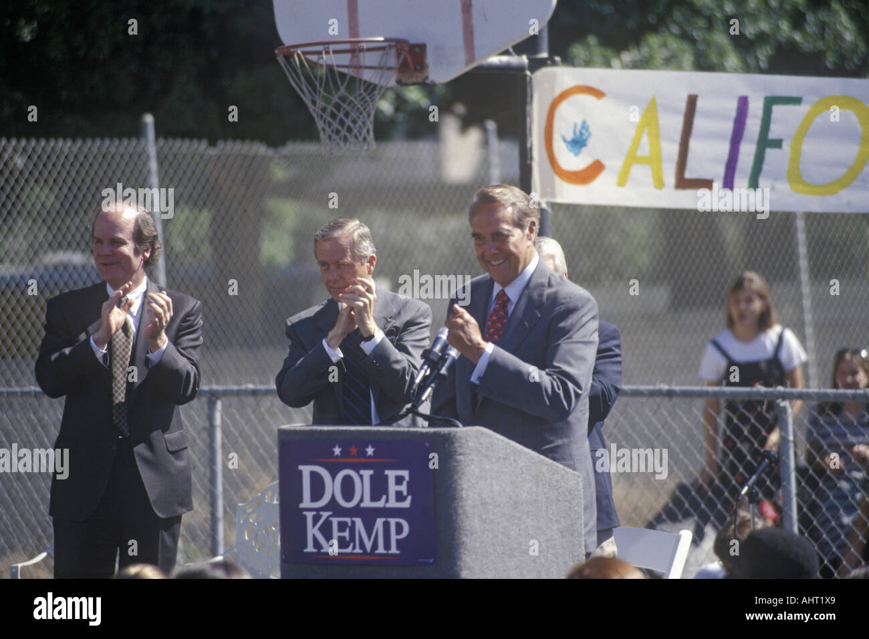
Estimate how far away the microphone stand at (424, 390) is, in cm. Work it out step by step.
Opposite edges: (435, 346), (435, 424)
True size across the view ≈ 24.7 cm
Size in pixels = 424 − 346 = 78 px
Focal length ≈ 1020 px
Distance = focal length × true size / size in pixels = 1020 × 24.7 / 78 = 323.0 cm
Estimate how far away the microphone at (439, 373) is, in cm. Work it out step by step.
Opposite edges: (451, 346), (412, 405)
True size across the view ≈ 22.4 cm
Size in pixels = √((451 − 412)² + (405 − 346)²) = 71 px
Distance = focal length × true size / size in pixels = 1020 × 22.4 / 71 = 321.8 cm
